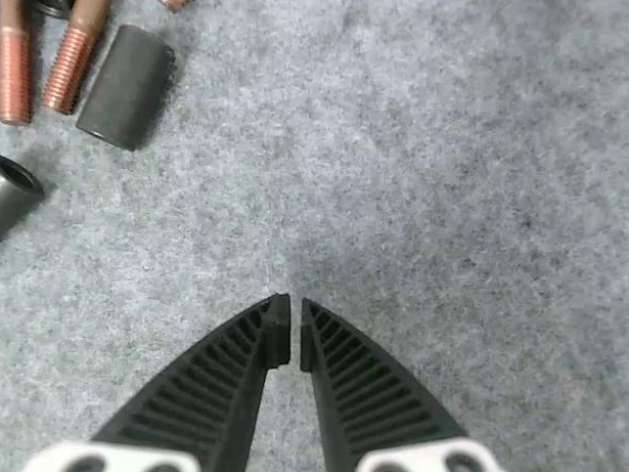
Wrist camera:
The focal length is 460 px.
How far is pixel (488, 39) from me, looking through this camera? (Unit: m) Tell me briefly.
Depth: 0.139 metres.
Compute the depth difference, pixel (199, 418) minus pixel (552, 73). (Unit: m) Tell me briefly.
Something like -0.050 metres.
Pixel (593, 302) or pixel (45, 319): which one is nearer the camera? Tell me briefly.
pixel (593, 302)
